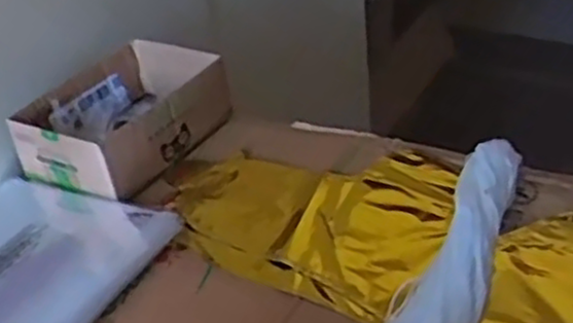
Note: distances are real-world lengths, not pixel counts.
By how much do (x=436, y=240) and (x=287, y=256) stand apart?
13.1 cm

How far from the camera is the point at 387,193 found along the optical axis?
68.9cm

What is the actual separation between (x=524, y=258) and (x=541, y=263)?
0.014m

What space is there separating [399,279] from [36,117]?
1.316ft

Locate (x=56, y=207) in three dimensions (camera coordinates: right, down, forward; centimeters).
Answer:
(-23.2, 4.6, 79.0)

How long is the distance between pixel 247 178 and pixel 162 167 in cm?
8.6

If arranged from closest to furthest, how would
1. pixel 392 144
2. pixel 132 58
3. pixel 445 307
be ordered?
1. pixel 445 307
2. pixel 392 144
3. pixel 132 58

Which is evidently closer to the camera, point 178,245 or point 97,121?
point 178,245

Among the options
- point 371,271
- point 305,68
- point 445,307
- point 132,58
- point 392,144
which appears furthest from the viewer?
point 305,68

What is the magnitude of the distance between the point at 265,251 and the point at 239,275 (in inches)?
1.36

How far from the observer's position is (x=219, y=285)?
0.637 metres

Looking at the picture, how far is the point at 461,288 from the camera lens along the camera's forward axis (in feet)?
1.891

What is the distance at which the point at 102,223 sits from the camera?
0.750m

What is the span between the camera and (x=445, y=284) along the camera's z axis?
0.582 m

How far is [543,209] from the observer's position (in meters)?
0.696

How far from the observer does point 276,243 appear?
0.665m

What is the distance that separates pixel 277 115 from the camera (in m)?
1.323

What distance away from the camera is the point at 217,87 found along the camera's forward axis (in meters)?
0.806

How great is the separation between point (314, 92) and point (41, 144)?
26.64 inches

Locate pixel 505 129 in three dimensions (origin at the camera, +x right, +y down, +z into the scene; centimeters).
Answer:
(80.9, -12.0, 285.6)

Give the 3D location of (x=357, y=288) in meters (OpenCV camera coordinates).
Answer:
(0.056, 0.100, 0.613)

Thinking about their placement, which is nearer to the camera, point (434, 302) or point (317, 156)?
point (434, 302)
